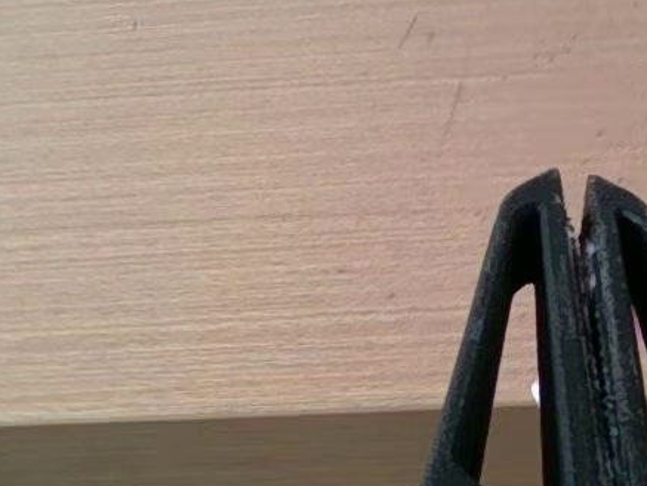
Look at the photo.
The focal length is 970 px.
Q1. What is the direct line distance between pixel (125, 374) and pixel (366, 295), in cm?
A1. About 6.2 cm apart.

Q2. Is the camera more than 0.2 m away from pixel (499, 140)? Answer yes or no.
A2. Yes

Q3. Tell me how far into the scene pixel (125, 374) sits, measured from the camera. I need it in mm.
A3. It's roughly 247 mm from the lens.

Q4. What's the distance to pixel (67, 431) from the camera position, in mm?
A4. About 239 mm.

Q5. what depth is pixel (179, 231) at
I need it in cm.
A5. I'd estimate 27.8 cm.

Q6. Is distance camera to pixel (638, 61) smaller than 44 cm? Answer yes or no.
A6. Yes

